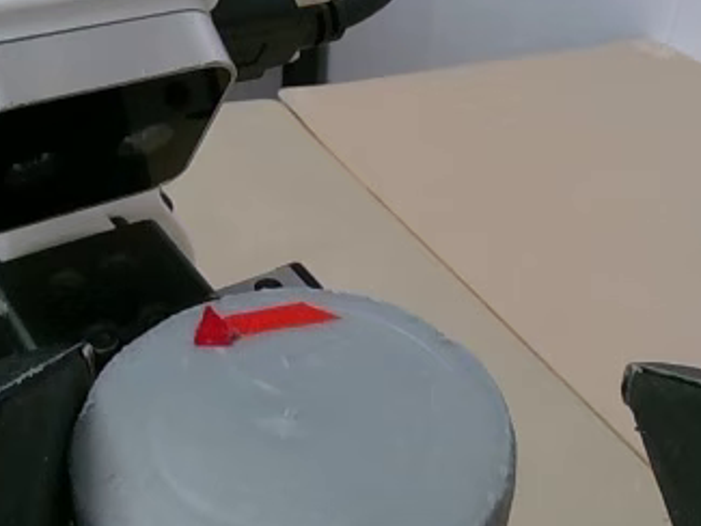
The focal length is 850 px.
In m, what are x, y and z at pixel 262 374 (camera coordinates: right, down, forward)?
(-0.010, 0.012, 0.093)

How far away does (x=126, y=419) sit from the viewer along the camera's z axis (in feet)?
0.289

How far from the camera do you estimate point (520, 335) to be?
454mm

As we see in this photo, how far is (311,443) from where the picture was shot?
0.280ft

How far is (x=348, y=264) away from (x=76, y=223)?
1.137ft

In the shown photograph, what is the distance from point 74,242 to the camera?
161 mm

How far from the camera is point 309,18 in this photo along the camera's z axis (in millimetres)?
157

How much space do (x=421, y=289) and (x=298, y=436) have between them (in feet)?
1.320

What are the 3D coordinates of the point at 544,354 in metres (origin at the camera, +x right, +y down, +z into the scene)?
(0.099, 0.048, 0.440)

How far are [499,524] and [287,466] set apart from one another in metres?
0.022

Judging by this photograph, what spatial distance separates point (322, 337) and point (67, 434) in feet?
0.102

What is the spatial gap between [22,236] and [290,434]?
0.301ft

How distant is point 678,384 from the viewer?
90 mm

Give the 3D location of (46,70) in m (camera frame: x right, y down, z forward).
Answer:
(-0.040, -0.026, 0.110)

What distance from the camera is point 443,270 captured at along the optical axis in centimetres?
50.2

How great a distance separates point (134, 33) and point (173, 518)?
0.229 ft

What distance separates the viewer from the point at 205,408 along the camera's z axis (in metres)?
0.089

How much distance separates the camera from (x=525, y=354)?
44.0 cm
